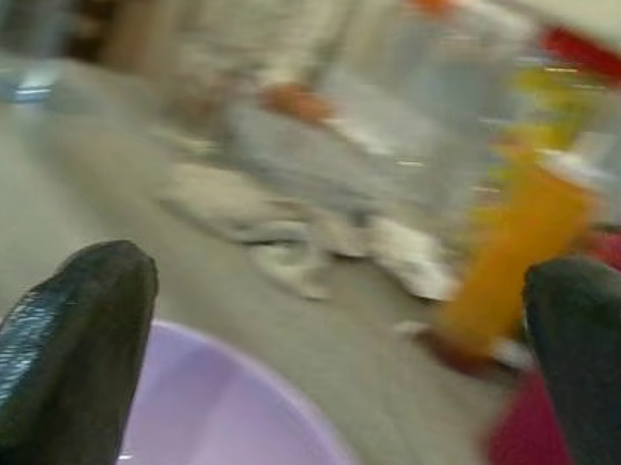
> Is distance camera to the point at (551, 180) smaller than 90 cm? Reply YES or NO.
YES.
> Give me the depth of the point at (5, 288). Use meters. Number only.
0.292
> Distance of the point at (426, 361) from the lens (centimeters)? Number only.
41.7
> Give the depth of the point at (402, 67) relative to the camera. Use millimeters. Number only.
772
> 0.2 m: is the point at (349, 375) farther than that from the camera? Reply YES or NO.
YES.
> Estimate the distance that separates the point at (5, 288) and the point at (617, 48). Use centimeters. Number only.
51.9
